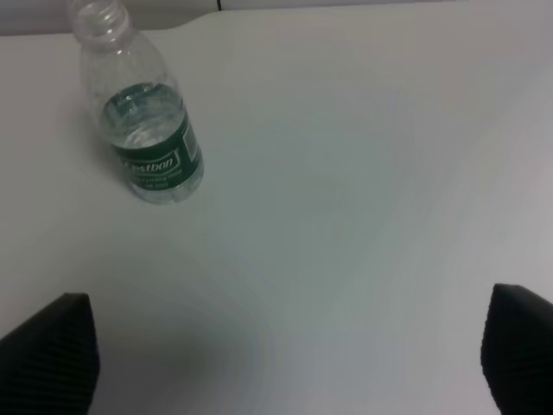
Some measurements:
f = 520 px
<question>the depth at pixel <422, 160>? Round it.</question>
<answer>42cm</answer>
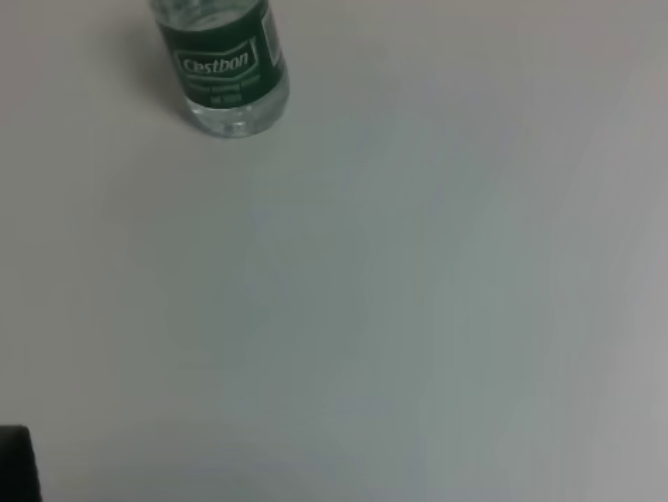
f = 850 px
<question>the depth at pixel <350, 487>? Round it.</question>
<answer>35cm</answer>
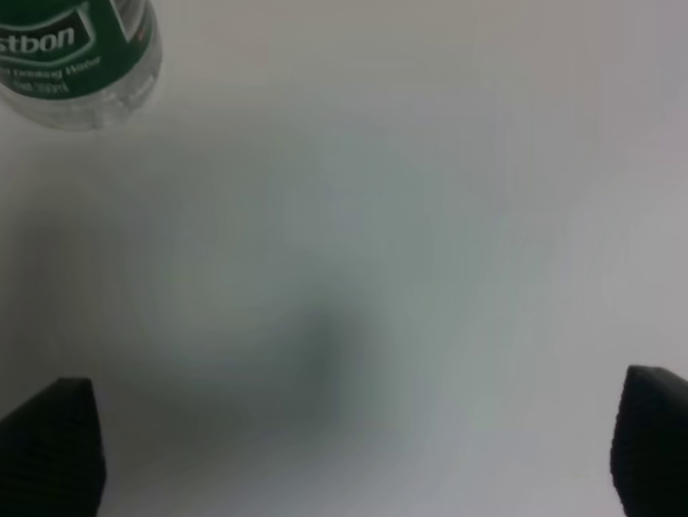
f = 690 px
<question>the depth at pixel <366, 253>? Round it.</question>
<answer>24cm</answer>
